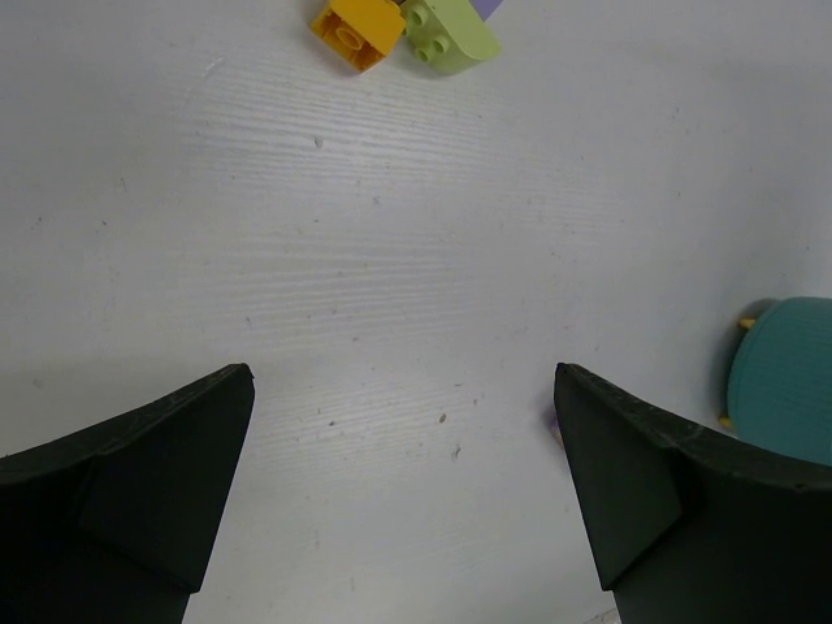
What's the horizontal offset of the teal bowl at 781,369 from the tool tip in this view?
Right: 28.3cm
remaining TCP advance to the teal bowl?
About 13.0cm
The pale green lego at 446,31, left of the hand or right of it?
Right
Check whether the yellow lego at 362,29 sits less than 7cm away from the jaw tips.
No
